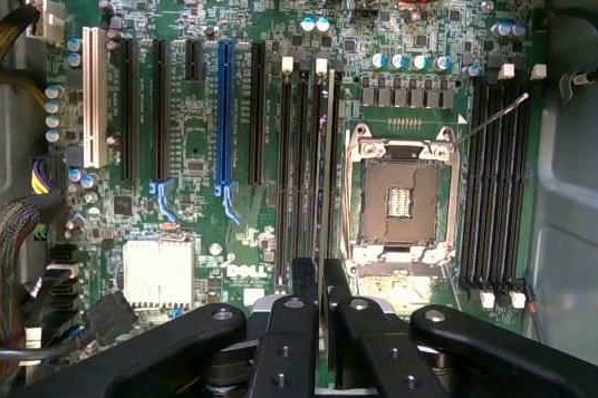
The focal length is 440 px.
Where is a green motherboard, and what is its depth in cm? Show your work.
Position in the image: (336, 65)
Edges: (52, 131), (538, 138)
Apparent span = sqrt((538 - 52)^2 + (138 - 131)^2) = 486 px
Real span ≈ 31.5 cm
Distance from the camera = focal length * real span / apparent span = 440 * 31.5 / 486 = 28.5 cm
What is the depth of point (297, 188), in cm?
28.6
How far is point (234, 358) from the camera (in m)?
0.099
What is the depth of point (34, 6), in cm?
23.2
